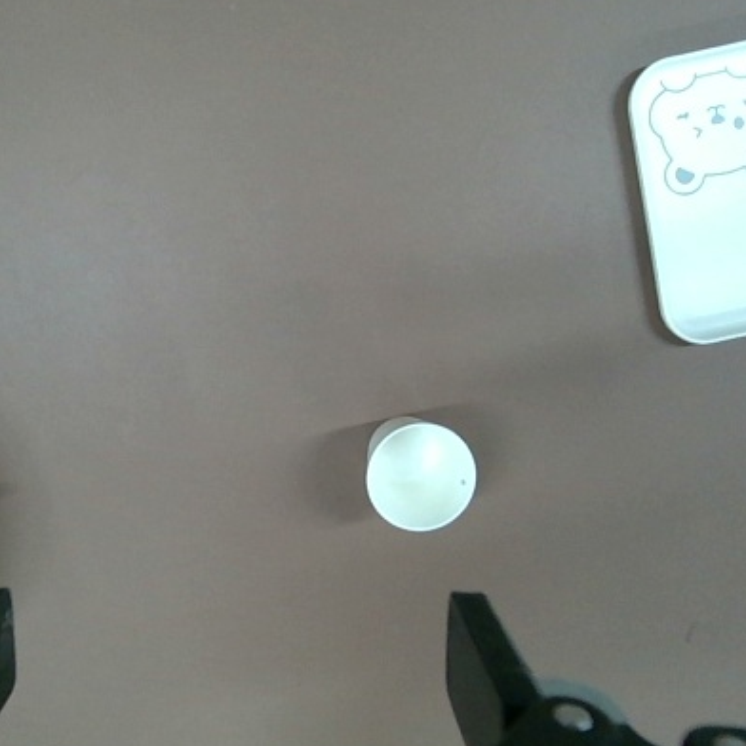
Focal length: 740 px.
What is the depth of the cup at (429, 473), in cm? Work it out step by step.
Physical span ~ 7.7 cm
Opposite edges: (366, 473), (476, 473)
Span in pixels = 476 - 366 = 110 px
Depth = focal length * physical span / span in pixels = 740 * 7.7 / 110 = 51.8 cm
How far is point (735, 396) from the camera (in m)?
0.588
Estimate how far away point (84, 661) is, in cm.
62.5
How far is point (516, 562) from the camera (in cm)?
60.7
